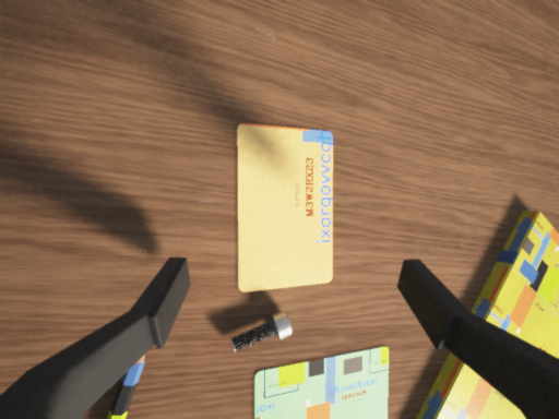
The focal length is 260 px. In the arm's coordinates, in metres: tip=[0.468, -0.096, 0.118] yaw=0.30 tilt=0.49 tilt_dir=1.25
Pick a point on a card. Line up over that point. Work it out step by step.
Card: at (284, 206)
Where the gripper would land: (277, 260)
Gap right in the picture ≈ 0.003 m
Gap up in the picture ≈ 0.028 m
Picture right, in the arm's axes = (cos(yaw), sin(yaw)) = (cos(0.30), sin(0.30)) = (0.955, 0.296)
Picture up, in the arm's axes = (-sin(yaw), cos(yaw)) = (-0.296, 0.955)
Move = gap right · picture right + gap up · picture up = 0.003 · (0.955, 0.296) + 0.028 · (-0.296, 0.955) = (-0.005, 0.028) m
Target = tip + move = (0.468, -0.096) + (-0.005, 0.028) = (0.463, -0.068) m
Distance to move = √((-0.005)² + 0.028²) = 0.028 m
Lined up before the move (within 0.02 m)? 0.028 ≥ 0.02, so no
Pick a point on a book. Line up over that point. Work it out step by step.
Book: at (512, 307)
Where the gripper would land: (277, 260)
Gap right in the picture ≈ 0.173 m
Gap up in the picture ≈ -0.042 m
Picture right, in the arm's axes = (cos(yaw), sin(yaw)) = (cos(0.30), sin(0.30)) = (0.955, 0.296)
Picture up, in the arm's axes = (-sin(yaw), cos(yaw)) = (-0.296, 0.955)
Move = gap right · picture right + gap up · picture up = 0.173 · (0.955, 0.296) + (-0.042) · (-0.296, 0.955) = (0.178, 0.011) m
Target = tip + move = (0.468, -0.096) + (0.178, 0.011) = (0.646, -0.085) m
Distance to move = √(0.178² + 0.011²) = 0.178 m
Lined up before the move (within 0.02 m)? 0.178 ≥ 0.02, so no
